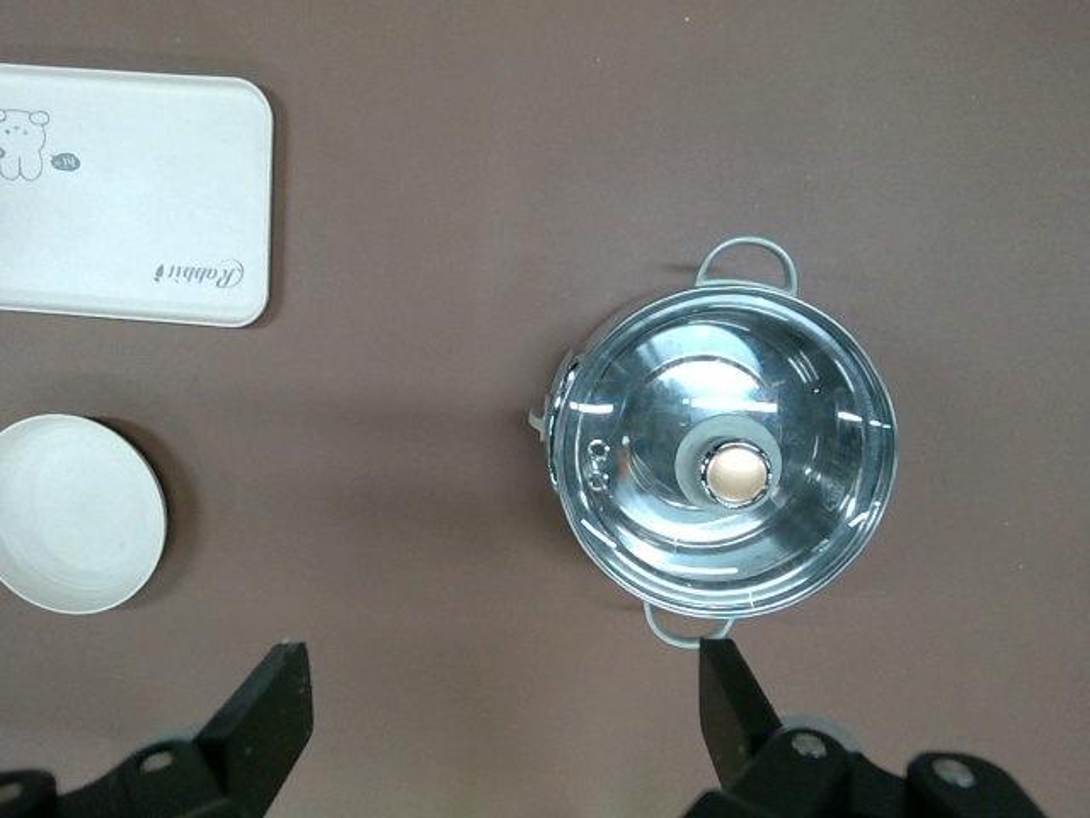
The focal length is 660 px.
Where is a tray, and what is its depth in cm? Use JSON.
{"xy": [138, 174], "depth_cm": 60.4}
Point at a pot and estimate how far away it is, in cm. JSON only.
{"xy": [717, 430], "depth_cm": 43.2}
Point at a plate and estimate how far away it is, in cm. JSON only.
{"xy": [80, 495], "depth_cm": 64.8}
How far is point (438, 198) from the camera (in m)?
0.591
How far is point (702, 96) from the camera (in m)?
0.564
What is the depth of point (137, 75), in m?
0.593
